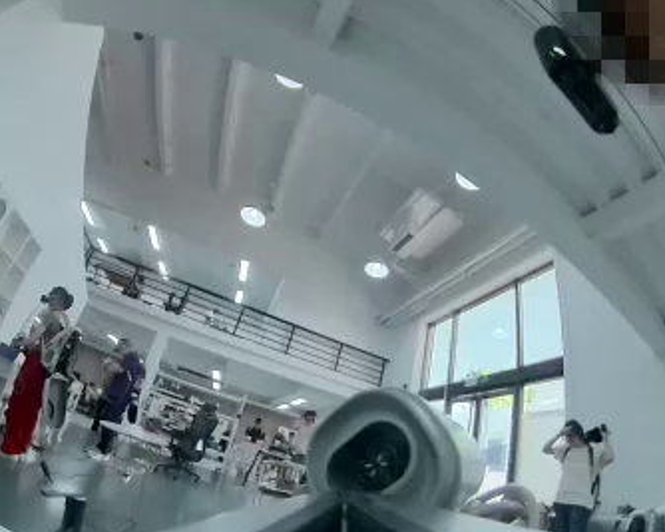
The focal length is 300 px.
Question: How far does the surface at (395, 184) lie from the point of view of this shot?
Options: 1.4 m | 2.8 m | 11.3 m | 5.7 m
Answer: 5.7 m

Question: depth of the surface at (544, 385)
Options: 3.4 m | 5.2 m
Answer: 3.4 m

Question: hey which is further back, the surface at (492, 333) or the surface at (343, 365)
Options: the surface at (492, 333) | the surface at (343, 365)
Answer: the surface at (343, 365)

Question: Pick the nearer of the surface at (421, 160) and the surface at (528, 230).
Options: the surface at (421, 160) | the surface at (528, 230)
Answer: the surface at (528, 230)

Question: What's the distance to the surface at (540, 254) from the camera position?
Options: 4.2 m | 8.6 m | 2.0 m | 17.5 m
Answer: 4.2 m

Question: Between the surface at (421, 160) and the surface at (528, 230), what's the distance?
Options: 2.1 m | 4.0 m
Answer: 2.1 m

